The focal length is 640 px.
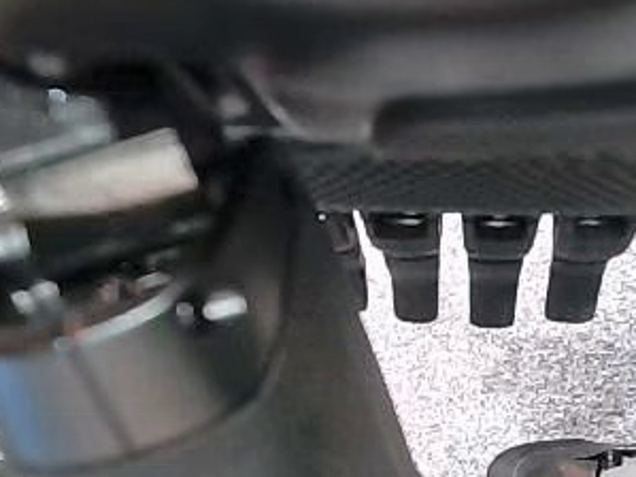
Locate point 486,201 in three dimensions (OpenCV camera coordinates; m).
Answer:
(0.022, -0.005, 0.086)

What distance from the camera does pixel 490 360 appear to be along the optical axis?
60.9 centimetres

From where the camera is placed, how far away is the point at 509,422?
587 mm

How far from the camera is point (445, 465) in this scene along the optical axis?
60.0cm

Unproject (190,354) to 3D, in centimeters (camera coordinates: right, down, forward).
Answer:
(-1.2, 1.1, 6.2)

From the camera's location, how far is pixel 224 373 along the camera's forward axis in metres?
0.06

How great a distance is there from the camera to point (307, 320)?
6.9 centimetres

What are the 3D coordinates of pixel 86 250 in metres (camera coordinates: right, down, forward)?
(-0.021, 0.002, 0.067)

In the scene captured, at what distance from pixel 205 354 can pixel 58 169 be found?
21 mm

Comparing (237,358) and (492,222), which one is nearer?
(237,358)

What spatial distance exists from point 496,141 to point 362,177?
0.02 metres

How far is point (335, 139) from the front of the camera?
0.07 m

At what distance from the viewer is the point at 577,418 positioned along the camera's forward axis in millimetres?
565

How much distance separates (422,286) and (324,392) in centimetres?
8.1

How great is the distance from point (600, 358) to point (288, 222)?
0.58m

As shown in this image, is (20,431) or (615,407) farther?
(615,407)

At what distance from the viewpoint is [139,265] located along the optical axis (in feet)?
0.21

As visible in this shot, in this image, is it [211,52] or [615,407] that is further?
[615,407]

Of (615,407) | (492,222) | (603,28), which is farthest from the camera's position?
(615,407)

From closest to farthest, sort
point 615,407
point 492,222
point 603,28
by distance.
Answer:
point 603,28 → point 492,222 → point 615,407

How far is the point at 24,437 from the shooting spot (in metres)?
0.07
